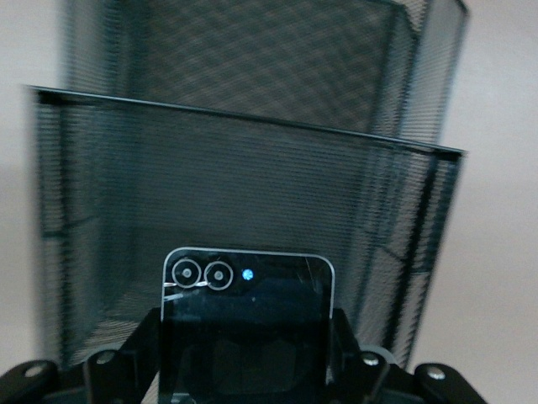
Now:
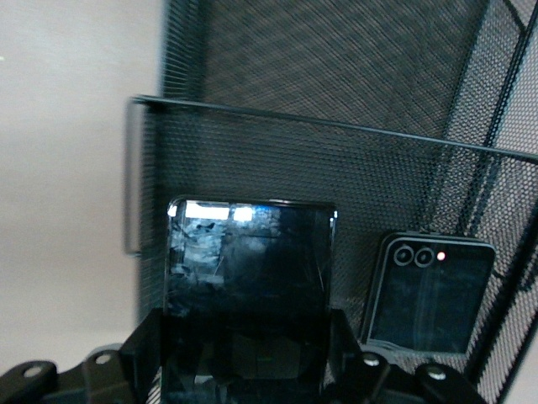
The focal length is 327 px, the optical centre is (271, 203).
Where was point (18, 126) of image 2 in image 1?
out of view
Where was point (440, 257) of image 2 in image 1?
moved
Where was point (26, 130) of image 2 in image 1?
out of view
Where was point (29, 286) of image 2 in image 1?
out of view
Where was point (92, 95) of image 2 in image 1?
hidden
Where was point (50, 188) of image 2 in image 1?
[5, 188]
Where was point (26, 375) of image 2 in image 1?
on the gripper
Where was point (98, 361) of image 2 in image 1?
on the gripper
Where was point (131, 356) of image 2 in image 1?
on the gripper
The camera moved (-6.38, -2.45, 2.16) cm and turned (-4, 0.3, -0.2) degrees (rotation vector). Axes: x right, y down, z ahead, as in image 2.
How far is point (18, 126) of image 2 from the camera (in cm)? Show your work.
In image 1: out of view, so can't triangulate
Estimated depth ≈ 28.0 cm
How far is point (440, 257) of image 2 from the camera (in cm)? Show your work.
In image 1: it moved, so can't triangulate
Estimated depth ≈ 19.5 cm
